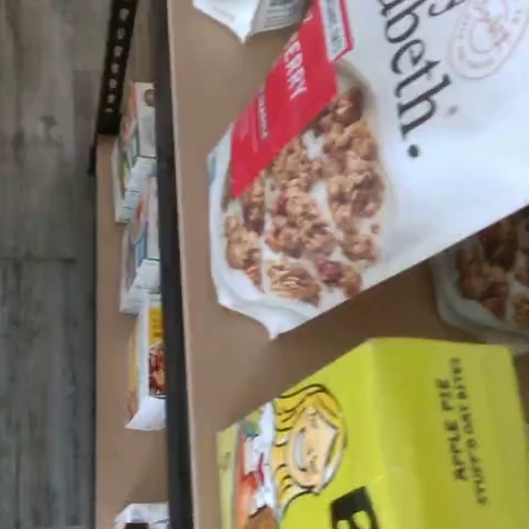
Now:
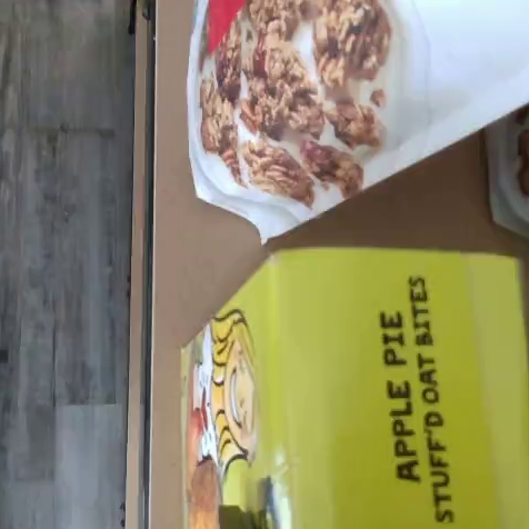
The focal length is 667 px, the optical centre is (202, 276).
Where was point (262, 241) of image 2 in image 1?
[271, 337]
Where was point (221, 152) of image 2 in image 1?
[245, 268]
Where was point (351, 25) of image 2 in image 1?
[355, 183]
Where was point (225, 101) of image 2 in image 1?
[250, 232]
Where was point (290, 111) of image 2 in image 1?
[308, 238]
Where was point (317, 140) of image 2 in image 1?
[328, 257]
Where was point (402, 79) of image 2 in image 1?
[393, 217]
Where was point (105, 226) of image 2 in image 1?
[68, 347]
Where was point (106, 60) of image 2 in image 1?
[67, 197]
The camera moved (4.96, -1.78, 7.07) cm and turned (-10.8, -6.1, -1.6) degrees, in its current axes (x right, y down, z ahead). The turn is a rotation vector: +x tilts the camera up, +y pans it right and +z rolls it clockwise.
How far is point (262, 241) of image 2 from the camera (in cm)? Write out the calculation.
In image 1: (271, 337)
Lens distortion: small
Without the rotation = (271, 337) rotated by (10.8, 6.1, 1.6) degrees = (344, 214)
Parallax in x = 344 - 262 = 82 px
Pixels from centre = 344 - 202 = 142 px
Depth = (focal length * move right - pixels from centre * move ahead) / parallax = (667 * 4.96 - 142 * 7.07) / 82 = (3308.32 - 1003.94) / 82 = 2304.38 / 82 = 28.1 cm
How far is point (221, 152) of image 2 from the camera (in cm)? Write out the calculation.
In image 1: (245, 268)
Lens distortion: small
Without the rotation = (245, 268) rotated by (10.8, 6.1, 1.6) degrees = (321, 142)
Parallax in x = 321 - 221 = 100 px
Pixels from centre = 321 - 202 = 119 px
Depth = (focal length * move right - pixels from centre * move ahead) / parallax = (667 * 4.96 - 119 * 7.07) / 100 = (3308.32 - 841.33) / 100 = 2466.99 / 100 = 24.7 cm
